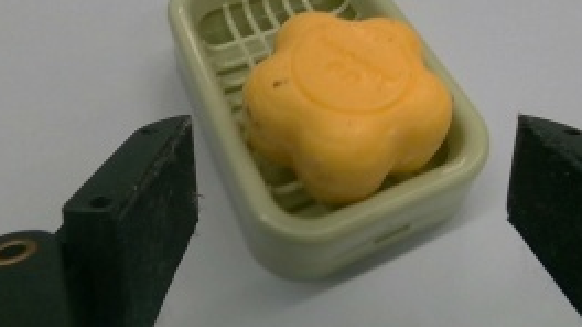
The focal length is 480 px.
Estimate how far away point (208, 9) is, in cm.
19.8
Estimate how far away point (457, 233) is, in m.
0.171
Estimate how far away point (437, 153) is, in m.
0.164
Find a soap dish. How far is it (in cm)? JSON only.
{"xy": [232, 5], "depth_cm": 20.3}
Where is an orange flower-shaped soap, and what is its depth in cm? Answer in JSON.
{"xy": [345, 100], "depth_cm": 14.6}
